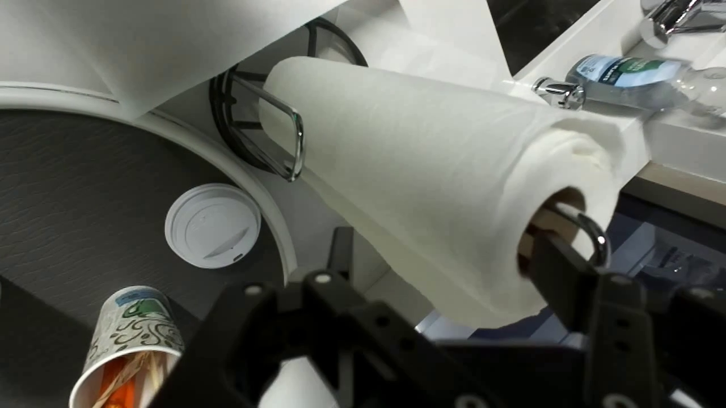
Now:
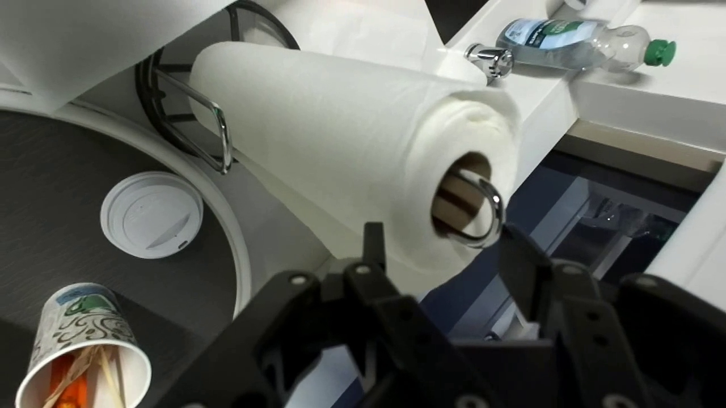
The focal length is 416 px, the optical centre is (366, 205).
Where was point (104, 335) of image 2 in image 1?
[158, 342]
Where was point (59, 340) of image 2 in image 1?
[115, 341]
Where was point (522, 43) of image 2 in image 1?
[595, 79]
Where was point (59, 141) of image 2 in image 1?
[137, 148]
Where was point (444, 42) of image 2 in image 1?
[513, 74]
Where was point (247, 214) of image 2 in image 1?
[300, 232]
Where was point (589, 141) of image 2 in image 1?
[661, 185]
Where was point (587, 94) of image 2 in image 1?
[664, 137]
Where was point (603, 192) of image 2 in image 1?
[672, 240]
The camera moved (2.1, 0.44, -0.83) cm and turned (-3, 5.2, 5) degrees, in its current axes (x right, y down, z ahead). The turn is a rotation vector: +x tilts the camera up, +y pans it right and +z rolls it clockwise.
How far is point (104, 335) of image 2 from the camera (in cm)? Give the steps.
Same point in image 1: (158, 342)
Lens distortion: small
Without the rotation = (158, 342) rotated by (3, -5.2, -5) degrees = (125, 344)
Disparity in x = 125 − 104 = 21 px
Pixels from centre = 125 − 366 = -241 px
Depth = (focal length × move right − pixels from centre × move ahead) ÷ disparity = (416 × 2.1 − (-241) × (-0.83)) ÷ 21 = (873.6 − 200.03) ÷ 21 = 673.57 ÷ 21 = 32.1 cm
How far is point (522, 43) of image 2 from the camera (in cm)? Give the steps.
Same point in image 1: (595, 79)
Lens distortion: small
Without the rotation = (595, 79) rotated by (3, -5.2, -5) degrees = (539, 43)
Disparity in x = 539 − 522 = 17 px
Pixels from centre = 539 − 366 = 173 px
Depth = (focal length × move right − pixels from centre × move ahead) ÷ disparity = (416 × 2.1 − 173 × (-0.83)) ÷ 17 = (873.6 − (-143.59)) ÷ 17 = 1017.19 ÷ 17 = 59.8 cm
